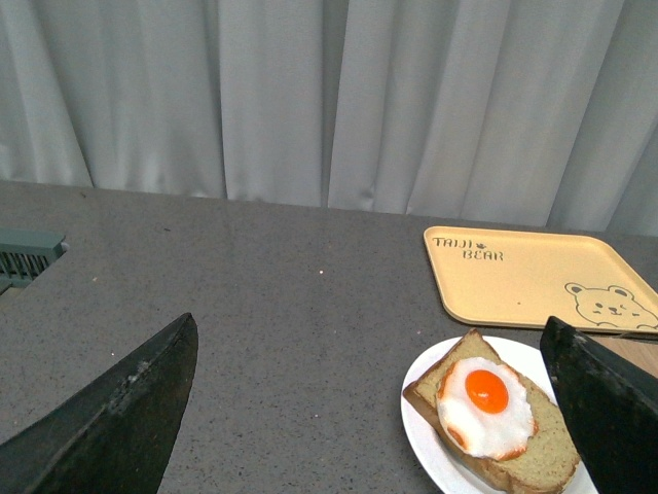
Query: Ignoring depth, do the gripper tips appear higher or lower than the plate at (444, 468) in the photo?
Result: Higher
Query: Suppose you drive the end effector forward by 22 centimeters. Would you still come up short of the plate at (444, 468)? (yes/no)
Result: No
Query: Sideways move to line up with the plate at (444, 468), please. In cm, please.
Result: Right: 8 centimeters
